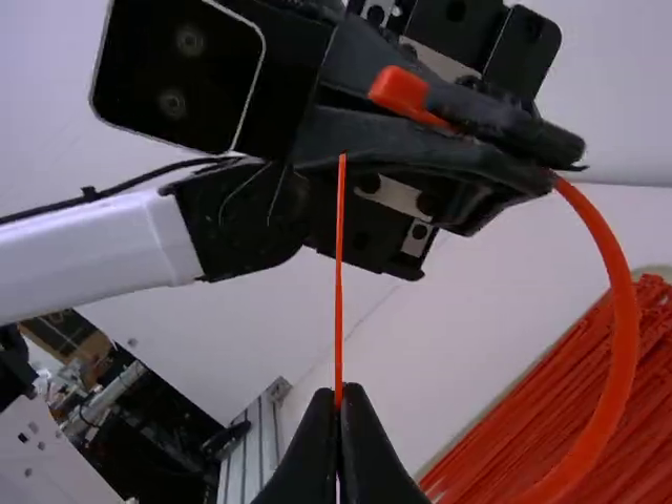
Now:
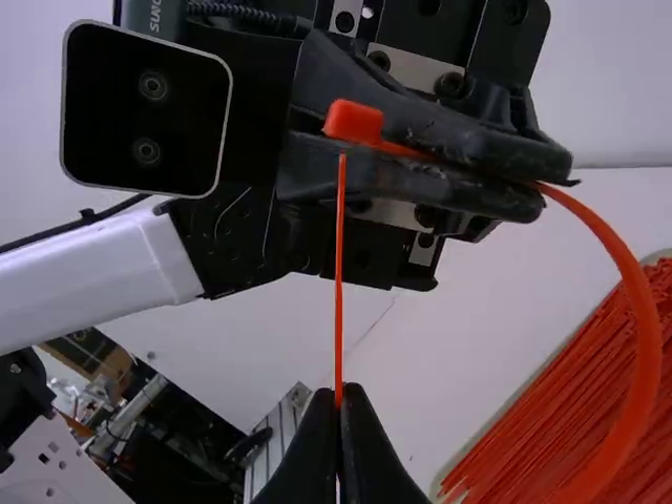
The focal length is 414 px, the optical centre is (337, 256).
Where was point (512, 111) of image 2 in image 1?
moved
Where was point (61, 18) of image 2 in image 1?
out of view
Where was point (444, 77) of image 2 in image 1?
[463, 78]
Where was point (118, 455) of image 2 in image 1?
[89, 441]
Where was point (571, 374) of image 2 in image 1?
[551, 382]
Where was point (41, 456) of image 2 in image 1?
[20, 435]
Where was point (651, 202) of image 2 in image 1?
[638, 219]
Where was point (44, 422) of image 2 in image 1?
[25, 402]
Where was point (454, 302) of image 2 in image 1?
[439, 306]
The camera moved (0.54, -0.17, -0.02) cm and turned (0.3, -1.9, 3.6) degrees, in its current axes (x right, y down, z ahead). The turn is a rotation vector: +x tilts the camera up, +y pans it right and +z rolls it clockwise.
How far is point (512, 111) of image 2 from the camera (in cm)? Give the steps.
Same point in image 1: it moved, so can't triangulate
Estimated depth: about 10.3 cm
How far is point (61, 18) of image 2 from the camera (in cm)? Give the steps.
Same point in image 1: out of view, so can't triangulate
Estimated depth: about 65.7 cm
